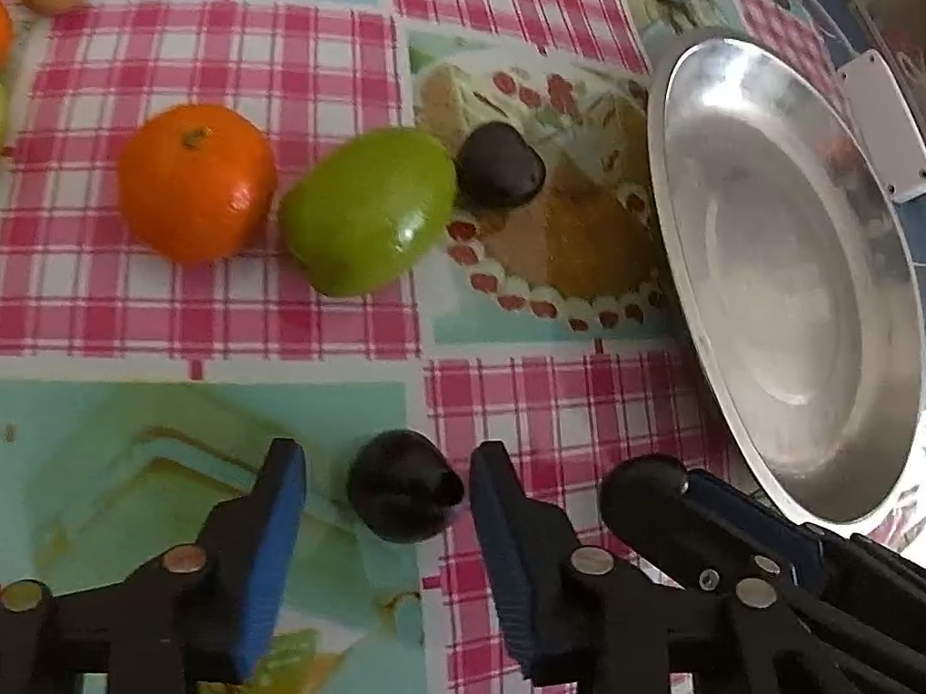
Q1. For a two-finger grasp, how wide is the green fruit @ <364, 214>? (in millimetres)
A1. It's about 34 millimetres across.

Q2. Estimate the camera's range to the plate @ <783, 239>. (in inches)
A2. Approximately 8.8 inches.

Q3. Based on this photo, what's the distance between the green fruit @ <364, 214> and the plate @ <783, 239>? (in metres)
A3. 0.224 metres or so.

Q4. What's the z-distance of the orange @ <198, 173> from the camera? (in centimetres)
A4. That's 11.7 centimetres.

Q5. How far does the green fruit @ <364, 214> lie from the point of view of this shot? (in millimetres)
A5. Roughly 128 millimetres from the viewpoint.

